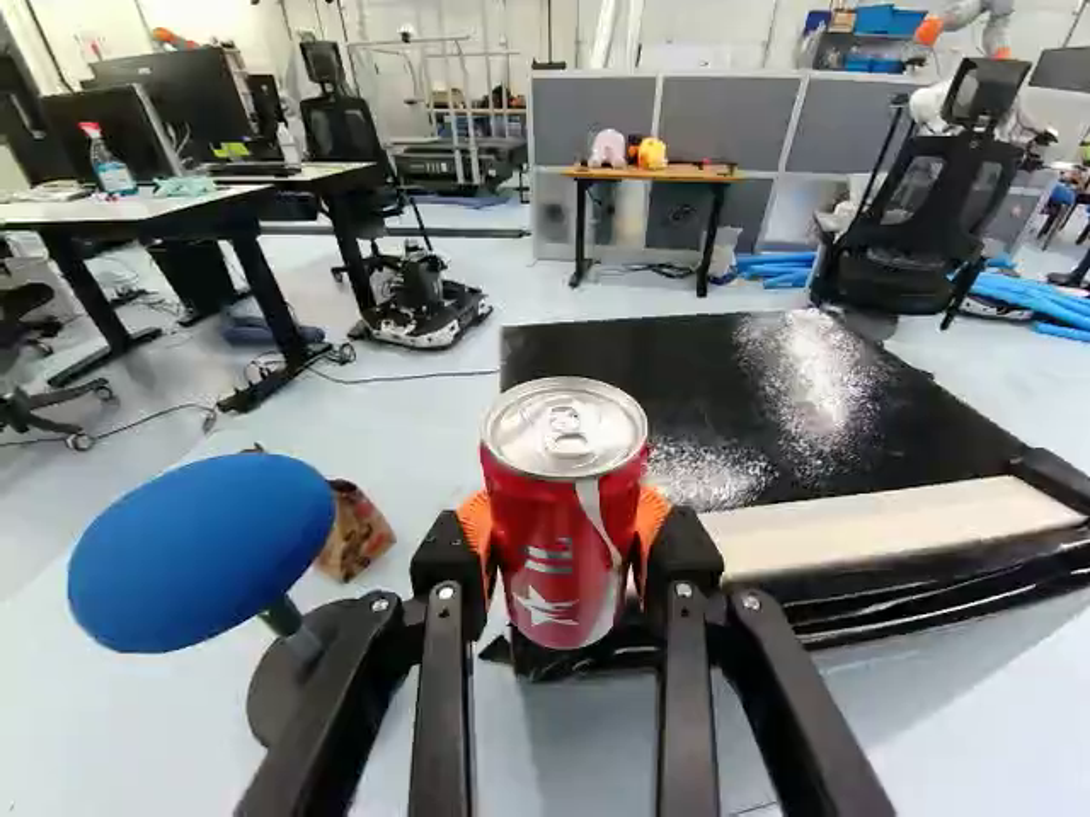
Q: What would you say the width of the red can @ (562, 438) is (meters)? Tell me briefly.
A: A grasp on the red can @ (562, 438) requires a jaw opening of about 0.049 m.
